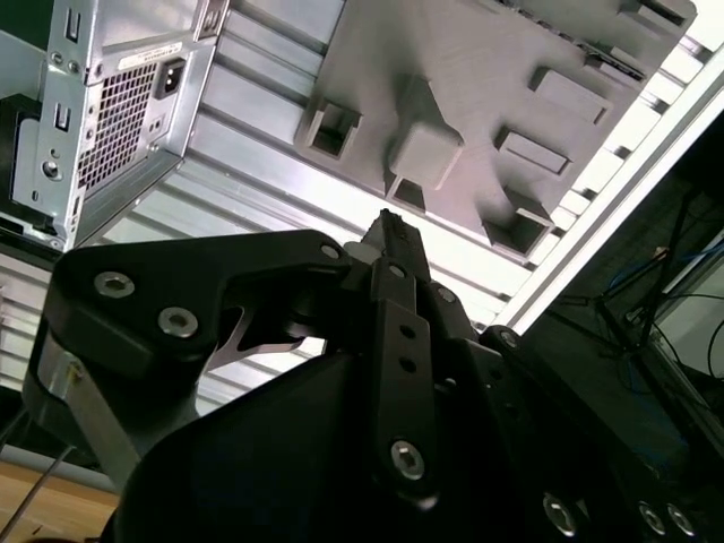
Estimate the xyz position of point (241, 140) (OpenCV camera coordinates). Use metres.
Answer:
(-0.096, -0.103, 0.359)

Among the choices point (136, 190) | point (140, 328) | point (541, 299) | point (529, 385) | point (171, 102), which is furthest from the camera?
point (541, 299)

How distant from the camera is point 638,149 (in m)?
0.350

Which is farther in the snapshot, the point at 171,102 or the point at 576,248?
the point at 576,248

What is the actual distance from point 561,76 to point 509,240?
125 mm

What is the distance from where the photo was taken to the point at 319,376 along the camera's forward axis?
8.2 cm

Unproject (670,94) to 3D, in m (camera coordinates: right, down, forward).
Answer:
(0.229, -0.129, 0.327)

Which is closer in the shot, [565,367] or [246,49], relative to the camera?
[246,49]

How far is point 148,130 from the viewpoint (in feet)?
1.007

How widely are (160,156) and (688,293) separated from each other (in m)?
1.386

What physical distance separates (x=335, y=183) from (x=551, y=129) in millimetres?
174

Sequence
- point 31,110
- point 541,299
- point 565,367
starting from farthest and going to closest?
point 565,367 → point 541,299 → point 31,110

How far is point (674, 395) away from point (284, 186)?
1.247 metres

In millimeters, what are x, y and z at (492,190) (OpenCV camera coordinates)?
(108, -64, 366)

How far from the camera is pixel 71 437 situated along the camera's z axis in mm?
83

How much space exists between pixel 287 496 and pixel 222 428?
13 millimetres

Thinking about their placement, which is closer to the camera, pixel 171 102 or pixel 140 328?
pixel 140 328

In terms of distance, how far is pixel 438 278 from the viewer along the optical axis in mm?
423

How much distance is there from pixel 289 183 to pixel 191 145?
0.274 ft

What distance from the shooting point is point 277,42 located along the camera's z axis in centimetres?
32.1

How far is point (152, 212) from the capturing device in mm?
396

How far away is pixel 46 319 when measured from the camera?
75mm

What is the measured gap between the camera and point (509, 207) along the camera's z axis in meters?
0.374
